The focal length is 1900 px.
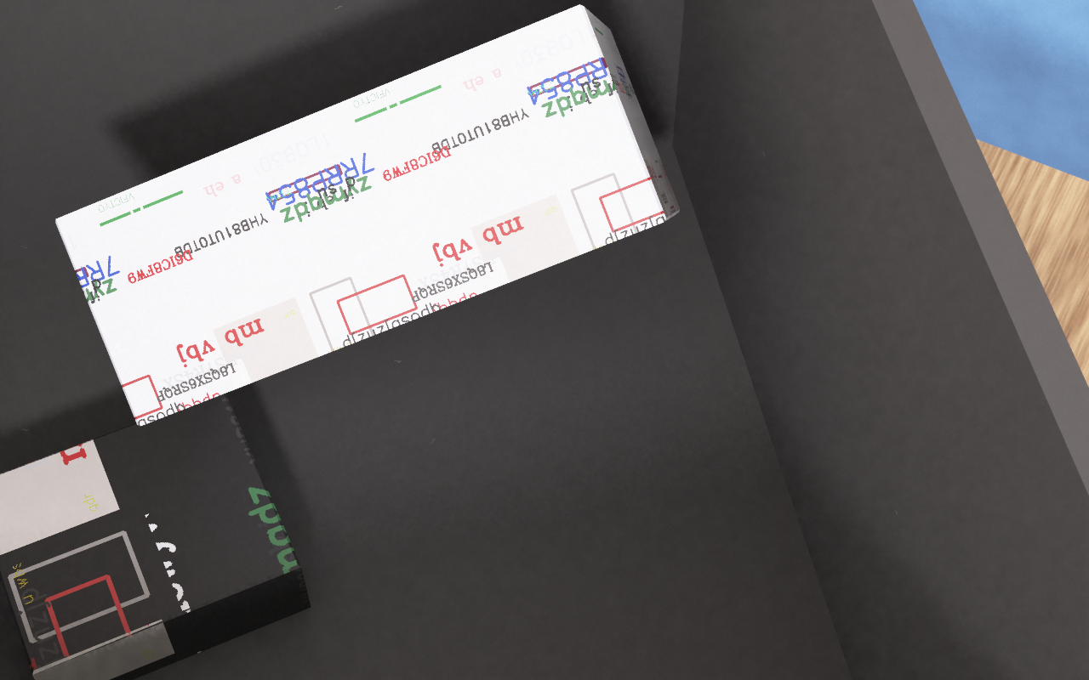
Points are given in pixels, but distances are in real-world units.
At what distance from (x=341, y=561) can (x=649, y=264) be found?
156 millimetres

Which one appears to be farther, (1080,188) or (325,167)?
(1080,188)

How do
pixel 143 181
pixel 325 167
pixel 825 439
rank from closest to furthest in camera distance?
1. pixel 325 167
2. pixel 825 439
3. pixel 143 181

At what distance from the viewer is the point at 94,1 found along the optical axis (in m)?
0.585

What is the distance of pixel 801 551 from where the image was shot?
24.03 inches

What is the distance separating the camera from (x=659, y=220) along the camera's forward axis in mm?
511

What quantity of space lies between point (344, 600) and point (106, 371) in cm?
12.3

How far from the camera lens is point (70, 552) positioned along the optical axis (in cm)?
57.8

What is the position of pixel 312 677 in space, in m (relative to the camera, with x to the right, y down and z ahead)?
(-0.072, 0.104, 0.586)

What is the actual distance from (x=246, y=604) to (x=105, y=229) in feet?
0.416

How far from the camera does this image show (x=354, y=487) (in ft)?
2.047

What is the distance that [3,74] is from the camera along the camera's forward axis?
0.601 m

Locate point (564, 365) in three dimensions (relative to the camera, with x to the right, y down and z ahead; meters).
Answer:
(0.007, 0.009, 0.651)

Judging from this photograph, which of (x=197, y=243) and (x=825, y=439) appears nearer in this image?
(x=197, y=243)

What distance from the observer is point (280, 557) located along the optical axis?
0.577m

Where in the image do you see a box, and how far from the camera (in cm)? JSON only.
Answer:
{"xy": [369, 214], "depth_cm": 52.0}

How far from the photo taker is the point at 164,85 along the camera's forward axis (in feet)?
2.038

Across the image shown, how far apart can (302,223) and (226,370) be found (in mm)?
47
